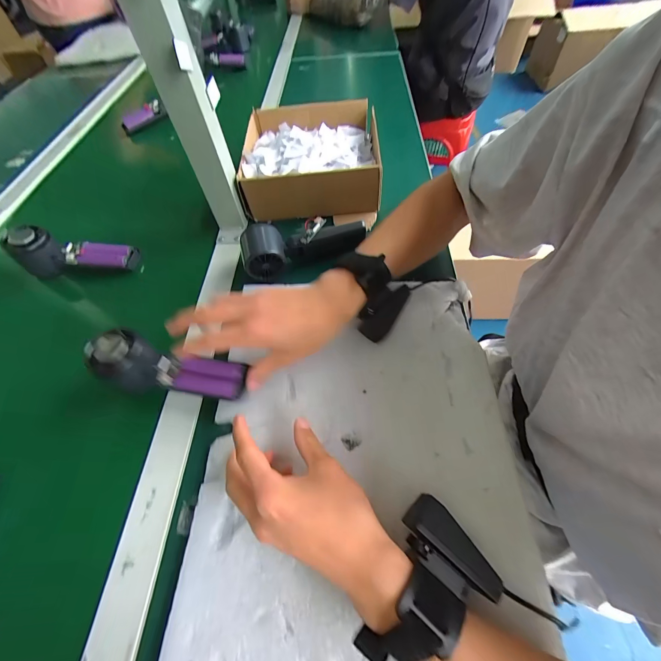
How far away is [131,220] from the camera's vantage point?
1016mm

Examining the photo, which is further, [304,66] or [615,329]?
[304,66]

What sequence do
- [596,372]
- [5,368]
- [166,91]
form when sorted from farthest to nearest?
1. [5,368]
2. [166,91]
3. [596,372]

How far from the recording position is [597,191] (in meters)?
0.23

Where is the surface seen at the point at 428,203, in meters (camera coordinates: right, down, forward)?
(0.114, -0.147, 0.360)

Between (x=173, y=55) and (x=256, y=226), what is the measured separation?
0.560ft

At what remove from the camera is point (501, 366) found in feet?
1.40

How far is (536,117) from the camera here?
0.851 ft

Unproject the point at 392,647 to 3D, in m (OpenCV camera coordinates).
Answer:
(0.038, 0.194, 0.189)

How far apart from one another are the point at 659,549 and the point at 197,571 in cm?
32.1

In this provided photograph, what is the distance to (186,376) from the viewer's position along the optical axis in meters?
0.32

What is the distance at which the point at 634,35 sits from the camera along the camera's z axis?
186 mm

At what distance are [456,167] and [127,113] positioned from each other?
2.513 feet

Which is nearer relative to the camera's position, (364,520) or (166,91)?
(364,520)

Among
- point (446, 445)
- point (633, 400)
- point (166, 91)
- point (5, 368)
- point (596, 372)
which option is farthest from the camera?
point (5, 368)

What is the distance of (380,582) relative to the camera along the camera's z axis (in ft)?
0.61

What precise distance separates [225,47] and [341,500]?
128.6 cm

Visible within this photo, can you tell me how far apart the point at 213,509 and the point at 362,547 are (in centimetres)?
14.5

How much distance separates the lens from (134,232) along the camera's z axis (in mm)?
1055

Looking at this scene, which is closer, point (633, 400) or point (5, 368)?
point (633, 400)

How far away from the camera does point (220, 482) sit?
0.28m

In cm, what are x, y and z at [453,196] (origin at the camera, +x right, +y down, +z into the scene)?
(14.4, -15.7, 36.2)

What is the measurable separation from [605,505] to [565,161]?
0.25 m
